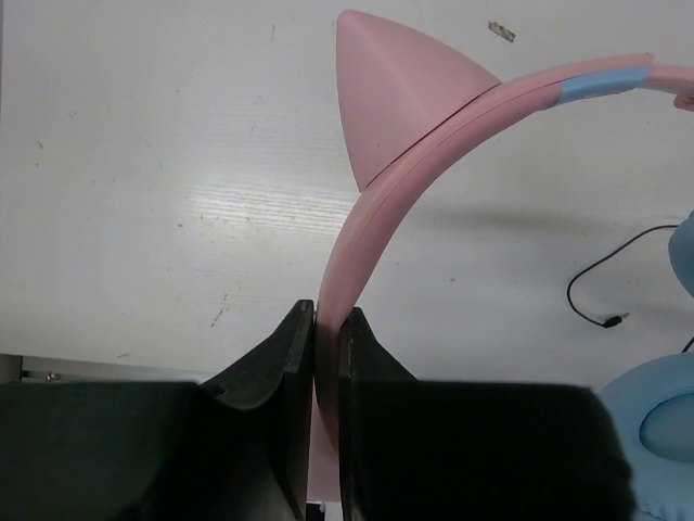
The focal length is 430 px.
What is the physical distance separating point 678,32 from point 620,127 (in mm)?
108

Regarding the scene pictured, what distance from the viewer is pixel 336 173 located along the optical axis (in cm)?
45.3

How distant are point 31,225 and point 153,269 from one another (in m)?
0.15

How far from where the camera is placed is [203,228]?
1.524 feet

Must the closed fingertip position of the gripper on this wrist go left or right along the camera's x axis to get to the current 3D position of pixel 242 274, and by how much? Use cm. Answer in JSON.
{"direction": "left", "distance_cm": 10.8}

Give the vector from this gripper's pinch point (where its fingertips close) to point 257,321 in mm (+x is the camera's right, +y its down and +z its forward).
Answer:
(-92, 46, 316)

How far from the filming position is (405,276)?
0.45 m

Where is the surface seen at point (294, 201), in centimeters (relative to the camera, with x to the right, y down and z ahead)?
(-5.6, -6.8, 45.7)

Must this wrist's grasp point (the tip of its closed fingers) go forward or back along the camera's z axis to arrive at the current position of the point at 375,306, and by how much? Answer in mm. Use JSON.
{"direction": "forward", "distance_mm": 308}

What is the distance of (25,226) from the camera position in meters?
0.47

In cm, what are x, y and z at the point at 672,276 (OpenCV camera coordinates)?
(33.9, 1.2, 43.8)

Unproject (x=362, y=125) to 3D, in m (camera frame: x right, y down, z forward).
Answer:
(0.005, -0.042, 0.127)

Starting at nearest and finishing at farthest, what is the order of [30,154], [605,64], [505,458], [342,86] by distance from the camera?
[505,458]
[605,64]
[342,86]
[30,154]

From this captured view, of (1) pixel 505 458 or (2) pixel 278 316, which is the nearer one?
(1) pixel 505 458

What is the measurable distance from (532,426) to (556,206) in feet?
1.52

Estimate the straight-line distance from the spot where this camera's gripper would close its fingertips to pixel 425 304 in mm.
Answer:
319

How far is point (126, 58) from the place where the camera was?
1.513 ft

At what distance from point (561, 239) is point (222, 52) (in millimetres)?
410

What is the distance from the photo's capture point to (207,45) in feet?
1.49

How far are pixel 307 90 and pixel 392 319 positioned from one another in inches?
10.23

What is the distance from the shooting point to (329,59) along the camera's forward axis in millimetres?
449

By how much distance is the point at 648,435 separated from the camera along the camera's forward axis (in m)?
0.15

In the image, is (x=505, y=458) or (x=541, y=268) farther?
(x=541, y=268)

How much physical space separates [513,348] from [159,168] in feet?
1.41

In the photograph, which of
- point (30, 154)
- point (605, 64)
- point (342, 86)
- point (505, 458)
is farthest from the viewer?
point (30, 154)

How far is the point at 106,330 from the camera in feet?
1.56

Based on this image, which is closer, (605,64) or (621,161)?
(605,64)
